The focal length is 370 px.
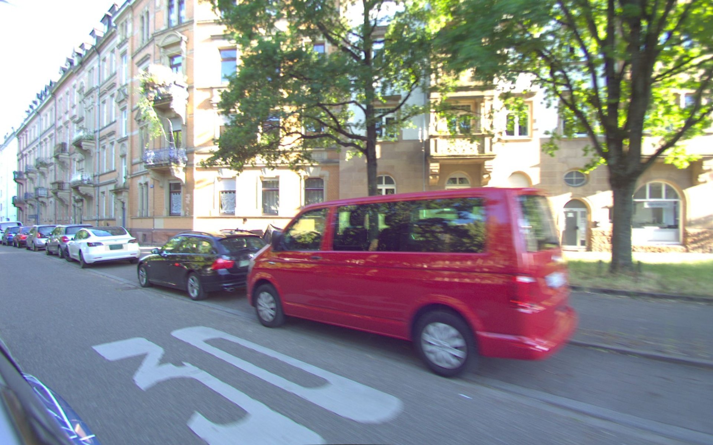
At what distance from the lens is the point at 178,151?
69.2 ft

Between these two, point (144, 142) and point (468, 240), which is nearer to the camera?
point (468, 240)

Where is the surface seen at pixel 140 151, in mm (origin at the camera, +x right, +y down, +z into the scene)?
(-14110, -4549, 24846)

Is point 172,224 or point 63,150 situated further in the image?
point 63,150

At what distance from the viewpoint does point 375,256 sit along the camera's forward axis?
14.1 ft

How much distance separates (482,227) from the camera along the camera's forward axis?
11.9ft

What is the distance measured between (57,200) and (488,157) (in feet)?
140

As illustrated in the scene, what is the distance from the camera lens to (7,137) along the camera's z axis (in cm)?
6919

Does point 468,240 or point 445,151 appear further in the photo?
point 445,151

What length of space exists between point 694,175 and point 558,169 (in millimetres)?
6180

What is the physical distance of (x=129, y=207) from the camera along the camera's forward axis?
1005 inches

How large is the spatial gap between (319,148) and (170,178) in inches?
418

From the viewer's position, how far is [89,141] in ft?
102

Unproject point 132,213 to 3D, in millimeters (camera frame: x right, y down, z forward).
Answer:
(-14987, -534, 25435)

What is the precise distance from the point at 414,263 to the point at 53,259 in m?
19.6

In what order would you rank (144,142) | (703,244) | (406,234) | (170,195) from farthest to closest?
1. (144,142)
2. (170,195)
3. (703,244)
4. (406,234)

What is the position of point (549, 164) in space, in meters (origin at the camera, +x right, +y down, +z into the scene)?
(10.04, -2.78, 18.78)

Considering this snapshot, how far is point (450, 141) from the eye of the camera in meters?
15.5

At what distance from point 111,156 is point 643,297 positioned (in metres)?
33.6

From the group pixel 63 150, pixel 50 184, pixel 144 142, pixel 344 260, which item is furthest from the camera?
pixel 50 184

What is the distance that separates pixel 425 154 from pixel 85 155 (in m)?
30.8

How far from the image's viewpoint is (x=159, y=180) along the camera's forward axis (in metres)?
22.1

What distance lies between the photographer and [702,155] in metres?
11.7
